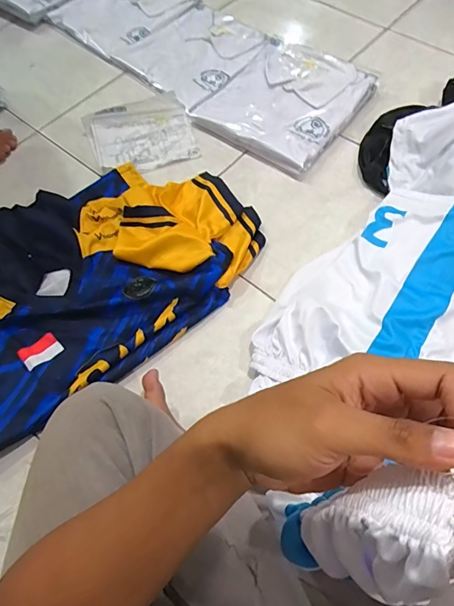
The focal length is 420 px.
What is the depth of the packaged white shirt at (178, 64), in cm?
99.3
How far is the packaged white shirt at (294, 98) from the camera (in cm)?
91.0
